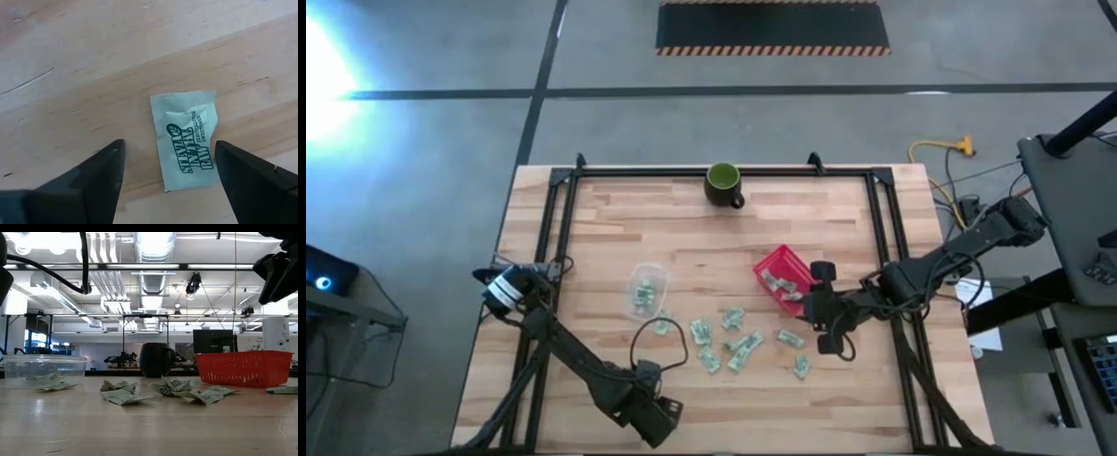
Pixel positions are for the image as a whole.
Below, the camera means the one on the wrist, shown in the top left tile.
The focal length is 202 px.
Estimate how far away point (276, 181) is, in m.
0.063
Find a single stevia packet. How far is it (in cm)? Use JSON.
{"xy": [187, 139], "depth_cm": 10.8}
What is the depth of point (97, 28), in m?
0.085
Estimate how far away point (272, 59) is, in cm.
9.8
